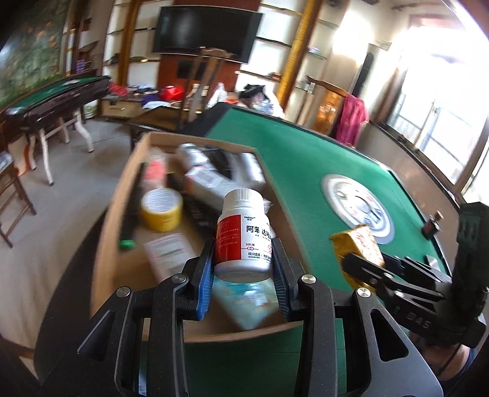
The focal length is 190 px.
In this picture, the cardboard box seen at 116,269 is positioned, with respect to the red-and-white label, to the left.
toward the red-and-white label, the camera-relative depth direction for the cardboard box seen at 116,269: closer
